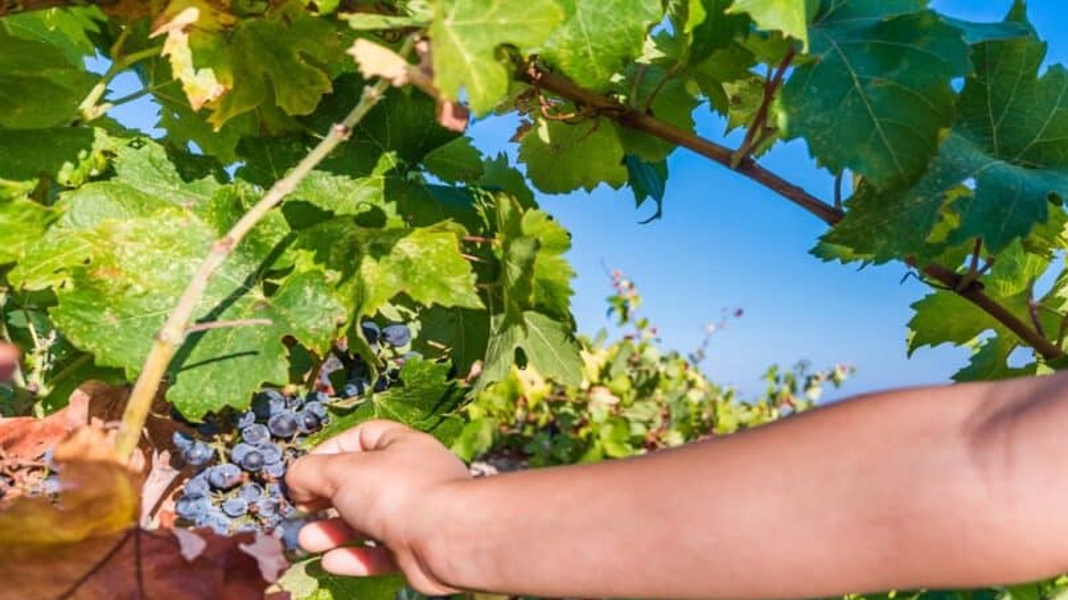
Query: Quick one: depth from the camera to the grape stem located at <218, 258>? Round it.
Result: Approximately 69 centimetres.
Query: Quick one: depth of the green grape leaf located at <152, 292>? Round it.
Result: Approximately 83 centimetres.
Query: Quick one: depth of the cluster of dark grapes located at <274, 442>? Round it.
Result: Approximately 86 centimetres.
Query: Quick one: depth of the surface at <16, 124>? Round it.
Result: Approximately 93 centimetres.
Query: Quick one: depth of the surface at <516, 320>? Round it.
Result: Approximately 96 centimetres.
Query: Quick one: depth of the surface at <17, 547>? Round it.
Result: Approximately 65 centimetres.
